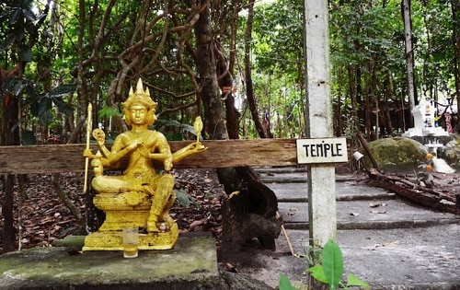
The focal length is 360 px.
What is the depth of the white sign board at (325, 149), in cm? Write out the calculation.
Edge pixels: (296, 151), (347, 149)
Actual size ≈ 37.1 cm
Size in the image = √((347 − 296)² + (151 − 149)²) = 51 px
Depth = focal length × actual size ÷ size in the image = 360 × 37.1 ÷ 51 = 261.9 cm
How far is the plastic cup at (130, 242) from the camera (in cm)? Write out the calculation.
Edge pixels: (130, 227), (130, 258)
Actual size ≈ 20.6 cm
Size in the image = 258 − 227 = 31 px
Depth = focal length × actual size ÷ size in the image = 360 × 20.6 ÷ 31 = 239.2 cm
